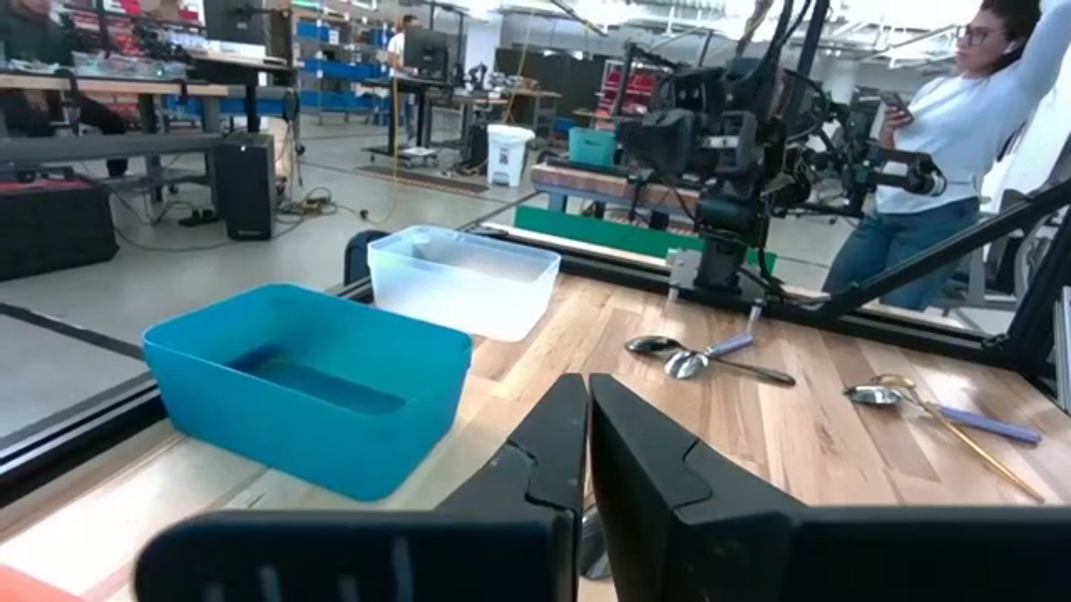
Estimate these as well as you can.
Query: Planning a pinch grasp on the blue bin at <322, 403>: how wide is it, in cm? Round it. Tell me briefly.
Result: Somewhere near 20 cm.
Query: how far away is the gold spoon from the camera in this shot
Answer in cm. Round it. Tell me briefly.
Result: It's 58 cm away.
Query: Measure the gold spoon at <897, 382> to the blue bin at <322, 403>, straight line. Answer in cm. Round it. Tell me briefly.
Result: Roughly 58 cm in a straight line.
